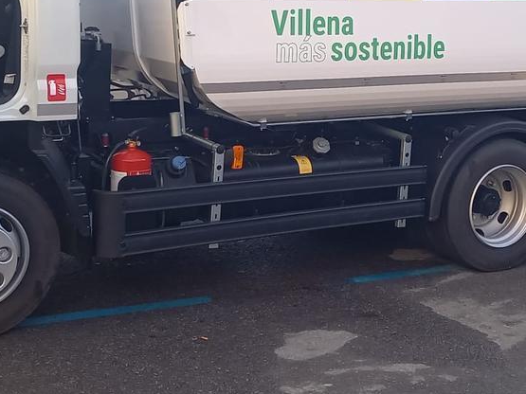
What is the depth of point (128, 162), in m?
4.906
